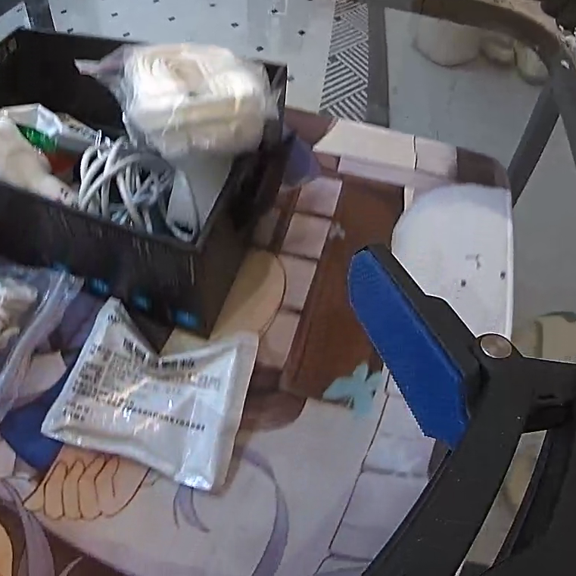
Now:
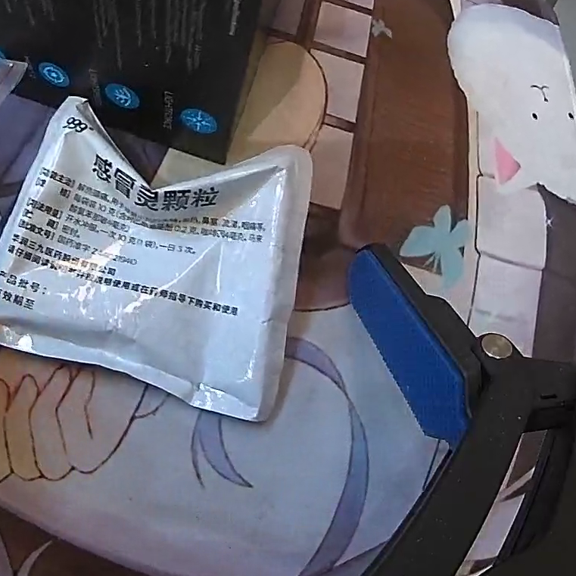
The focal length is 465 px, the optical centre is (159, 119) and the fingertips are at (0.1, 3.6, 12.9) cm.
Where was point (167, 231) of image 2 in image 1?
[166, 381]
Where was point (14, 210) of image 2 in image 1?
[75, 366]
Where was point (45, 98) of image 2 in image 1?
[95, 295]
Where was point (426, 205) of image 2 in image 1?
[349, 363]
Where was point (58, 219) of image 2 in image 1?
[102, 373]
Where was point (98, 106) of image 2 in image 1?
[127, 304]
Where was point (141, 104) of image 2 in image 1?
[152, 307]
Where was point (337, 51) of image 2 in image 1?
[298, 255]
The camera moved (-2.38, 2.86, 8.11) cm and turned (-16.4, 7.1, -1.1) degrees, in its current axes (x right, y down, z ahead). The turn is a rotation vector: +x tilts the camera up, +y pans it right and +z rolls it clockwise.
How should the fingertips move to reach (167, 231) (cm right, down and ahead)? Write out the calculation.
Same point in image 1: (166, 381)
Lens distortion: noticeable, but triangulation still works here
With the camera's turn undone = (166, 381) rotated by (16.4, -7.1, 1.1) degrees = (107, 227)
Disparity in x = 107 - 167 = -60 px
Pixels from centre = 107 - 159 = -52 px
Depth = (focal length * move right - pixels from centre * move ahead) / disparity = (465 * (-2.38) - (-52) * 8.11) / (-60) = (-1106.7 - (-421.72)) / (-60) = -684.98 / (-60) = 11.4 cm
Right of the camera = (x - centre x) * depth / focal length = (167 - 159) * 11.4 / 465 = 0.2 cm
Down from the camera = (y - centre y) * depth / focal length = (231 - 119) * 11.4 / 465 = 2.7 cm
Offset = (right, down, depth) - fingertips = (0.2, 2.7, 11.4) - (0.1, 3.6, 12.9) = (0.1, -0.9, -1.5) cm
Would closing now pinch that exact spot? maybe
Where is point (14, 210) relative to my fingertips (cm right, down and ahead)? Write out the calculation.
Same point in image 1: (75, 366)
Lens distortion: too large to triangulate
Estimated depth ≈ 11.6 cm
Right of the camera ≈ -3.8 cm
Down from the camera ≈ 2.4 cm
Offset = (right, down, depth) - fingertips = (-3.8, 2.4, 11.6) - (0.1, 3.6, 12.9) = (-3.9, -1.2, -1.3) cm
Would closing now pinch that exact spot? maybe
